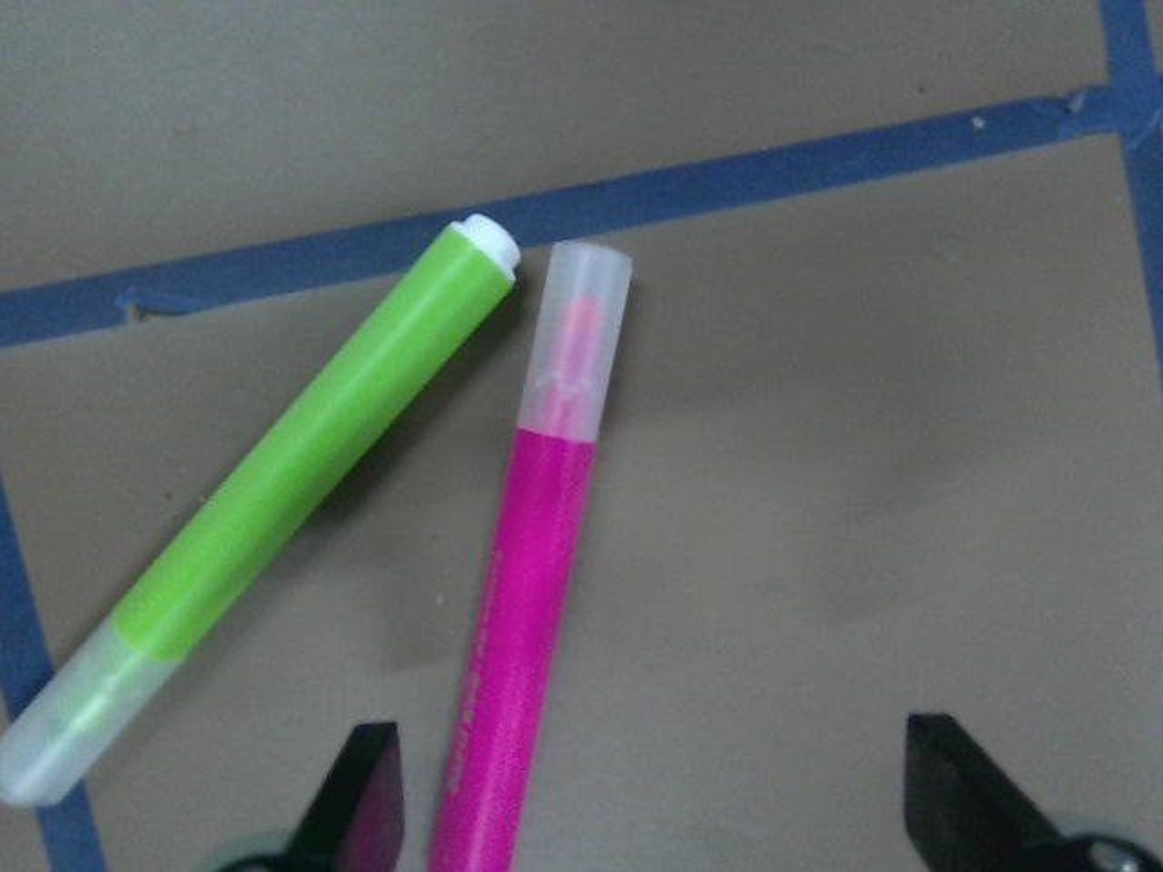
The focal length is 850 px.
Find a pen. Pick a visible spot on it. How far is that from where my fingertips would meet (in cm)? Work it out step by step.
Where the fingertips would meet: pixel (647, 740), depth ~ 16.0 cm
Pen: pixel (495, 736), depth ~ 15.9 cm
Forward = object depth - fingertip depth = 15.9 - 16.0 = -0.1 cm
Right of the fingertips ~ -2.9 cm
Down from the fingertips ~ -0.1 cm
Total distance = sqrt(forward**2 + right**2 + down**2) = sqrt((-0.1)**2 + (-2.9)**2 + (-0.1)**2) = 2.9 cm
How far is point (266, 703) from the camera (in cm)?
16.5
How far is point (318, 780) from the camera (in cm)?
16.6
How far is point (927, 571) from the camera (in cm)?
17.5
